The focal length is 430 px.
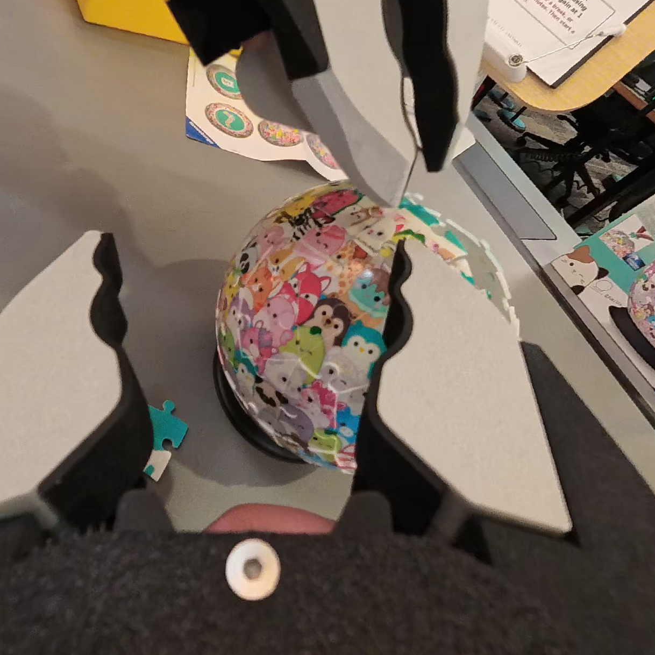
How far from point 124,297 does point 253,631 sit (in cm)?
20.7

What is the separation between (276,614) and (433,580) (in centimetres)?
1.8

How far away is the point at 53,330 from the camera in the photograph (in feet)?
0.262

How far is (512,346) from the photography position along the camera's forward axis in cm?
9.4

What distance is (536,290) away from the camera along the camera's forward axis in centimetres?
48.3

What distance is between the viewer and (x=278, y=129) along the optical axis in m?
0.381

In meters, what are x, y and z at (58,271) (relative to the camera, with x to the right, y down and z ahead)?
(-0.065, -0.014, 0.094)

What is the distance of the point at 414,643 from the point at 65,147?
302 mm

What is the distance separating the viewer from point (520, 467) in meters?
0.073

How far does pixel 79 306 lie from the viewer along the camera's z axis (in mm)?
86

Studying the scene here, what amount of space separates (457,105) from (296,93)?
55 mm

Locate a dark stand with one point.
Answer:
(239,418)

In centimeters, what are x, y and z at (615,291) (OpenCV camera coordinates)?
(28.8, -4.5, 49.9)

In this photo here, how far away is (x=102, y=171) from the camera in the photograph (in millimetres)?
252

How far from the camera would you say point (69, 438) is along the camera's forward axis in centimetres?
6.4

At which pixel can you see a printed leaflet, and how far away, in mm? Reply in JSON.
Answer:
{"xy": [233, 116], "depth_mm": 358}
